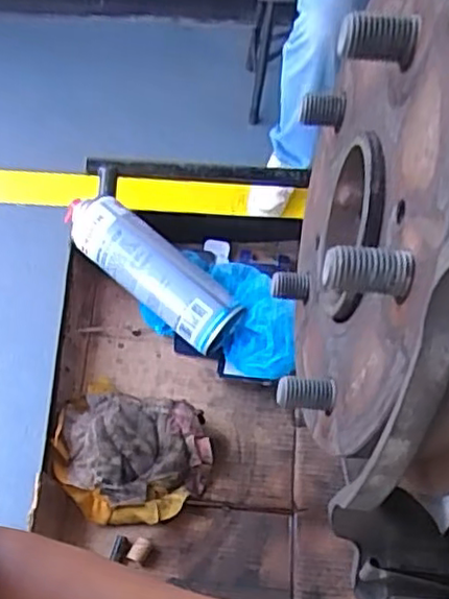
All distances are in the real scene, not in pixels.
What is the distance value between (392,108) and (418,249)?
5.3 centimetres

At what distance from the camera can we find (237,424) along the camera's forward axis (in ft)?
2.234

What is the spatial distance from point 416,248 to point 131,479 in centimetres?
48.9

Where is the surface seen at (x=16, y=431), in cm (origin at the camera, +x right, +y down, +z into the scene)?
(-49.2, 30.9, 149.2)

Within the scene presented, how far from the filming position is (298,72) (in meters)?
1.647

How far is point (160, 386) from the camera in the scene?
695mm

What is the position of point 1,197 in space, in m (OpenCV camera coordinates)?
(-0.616, -0.267, 1.857)

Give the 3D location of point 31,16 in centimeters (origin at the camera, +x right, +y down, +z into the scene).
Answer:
(-61.0, -84.2, 223.0)

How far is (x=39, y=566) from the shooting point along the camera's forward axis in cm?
32.4

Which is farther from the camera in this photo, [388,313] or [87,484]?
[87,484]

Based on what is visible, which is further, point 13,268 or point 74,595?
point 13,268

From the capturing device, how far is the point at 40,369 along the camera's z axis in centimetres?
159.2

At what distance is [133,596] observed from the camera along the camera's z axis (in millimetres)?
314

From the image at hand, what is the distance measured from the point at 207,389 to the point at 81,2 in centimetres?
186.6

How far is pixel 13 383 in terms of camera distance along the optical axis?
5.135ft

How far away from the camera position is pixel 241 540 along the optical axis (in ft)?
2.025

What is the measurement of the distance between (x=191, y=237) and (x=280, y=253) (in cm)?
10.3

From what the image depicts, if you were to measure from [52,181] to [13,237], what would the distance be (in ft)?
0.620

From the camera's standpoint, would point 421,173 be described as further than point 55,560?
No

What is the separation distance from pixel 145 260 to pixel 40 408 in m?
0.951

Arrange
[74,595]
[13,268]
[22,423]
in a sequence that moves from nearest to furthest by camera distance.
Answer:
1. [74,595]
2. [22,423]
3. [13,268]

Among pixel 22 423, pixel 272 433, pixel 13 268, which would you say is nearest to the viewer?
pixel 272 433

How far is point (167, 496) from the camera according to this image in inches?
24.14
